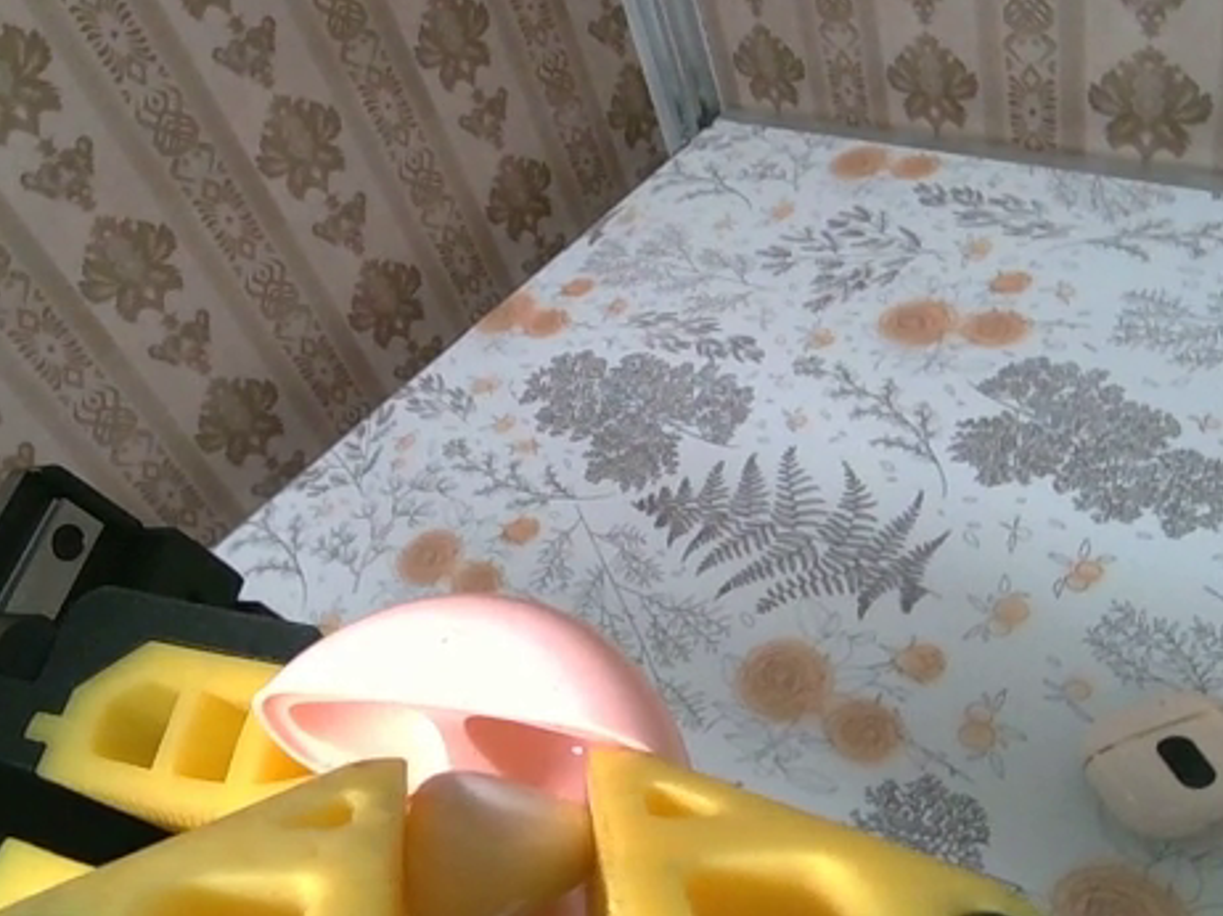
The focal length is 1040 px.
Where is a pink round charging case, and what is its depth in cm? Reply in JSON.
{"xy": [491, 684], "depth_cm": 9.4}
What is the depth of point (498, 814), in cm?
8.5
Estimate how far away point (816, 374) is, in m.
0.581
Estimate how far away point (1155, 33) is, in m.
0.579
